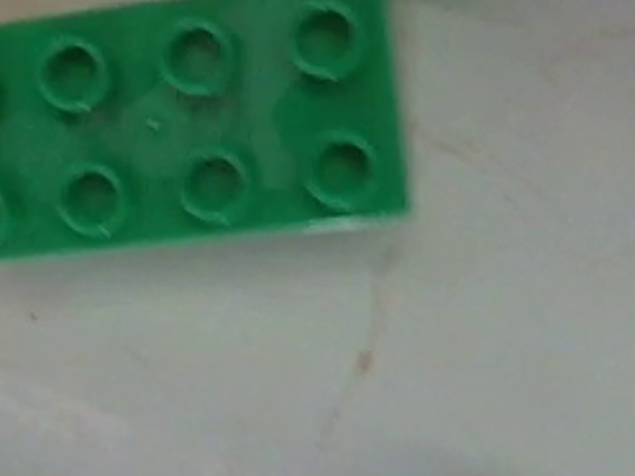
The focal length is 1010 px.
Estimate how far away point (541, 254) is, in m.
0.143
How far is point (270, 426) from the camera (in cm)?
15.3
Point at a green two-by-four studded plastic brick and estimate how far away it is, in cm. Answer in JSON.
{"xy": [162, 149], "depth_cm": 12.8}
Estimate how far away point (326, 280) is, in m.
0.148
